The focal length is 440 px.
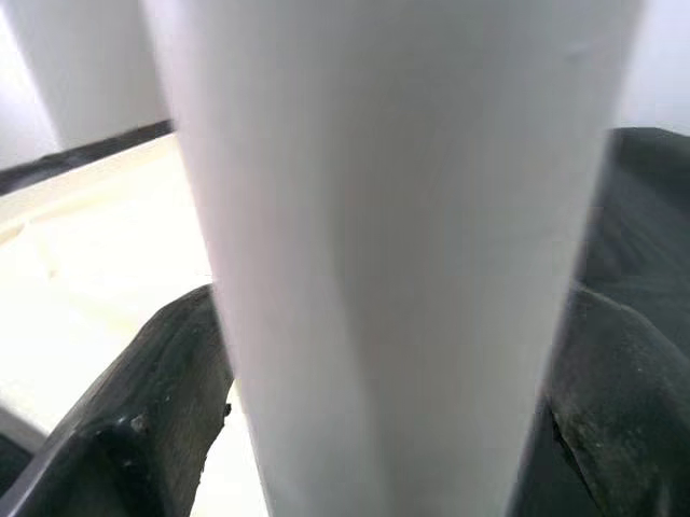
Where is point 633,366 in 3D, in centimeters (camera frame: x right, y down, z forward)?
(4.2, 1.7, 6.4)

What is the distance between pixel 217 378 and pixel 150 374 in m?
0.016

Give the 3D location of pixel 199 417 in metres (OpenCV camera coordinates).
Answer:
(-0.024, 0.027, 0.072)

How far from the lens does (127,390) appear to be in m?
0.061

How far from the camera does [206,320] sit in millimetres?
74

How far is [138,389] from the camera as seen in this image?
0.061m

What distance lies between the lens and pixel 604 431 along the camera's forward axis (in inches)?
2.68

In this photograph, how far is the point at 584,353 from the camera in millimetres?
72

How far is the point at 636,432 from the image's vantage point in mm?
62

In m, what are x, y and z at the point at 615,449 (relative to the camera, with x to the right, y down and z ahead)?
(0.041, 0.030, 0.066)

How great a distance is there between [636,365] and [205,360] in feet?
0.219

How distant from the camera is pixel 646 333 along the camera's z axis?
0.069 m

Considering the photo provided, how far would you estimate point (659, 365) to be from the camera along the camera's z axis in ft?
0.202

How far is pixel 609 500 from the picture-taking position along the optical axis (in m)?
0.067
